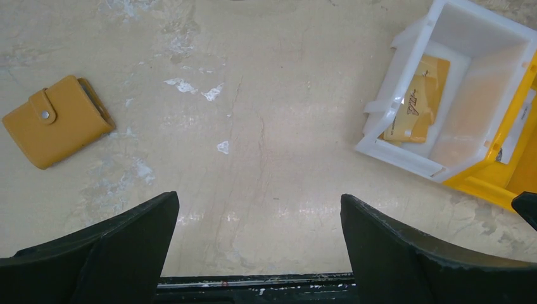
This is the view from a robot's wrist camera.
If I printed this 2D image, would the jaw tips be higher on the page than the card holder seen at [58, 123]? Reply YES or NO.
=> NO.
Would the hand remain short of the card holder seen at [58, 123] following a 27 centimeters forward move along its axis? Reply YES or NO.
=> NO
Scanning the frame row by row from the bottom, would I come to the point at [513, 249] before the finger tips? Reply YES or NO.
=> YES.
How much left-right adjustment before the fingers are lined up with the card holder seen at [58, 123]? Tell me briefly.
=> About 24.9 centimeters left, I think.
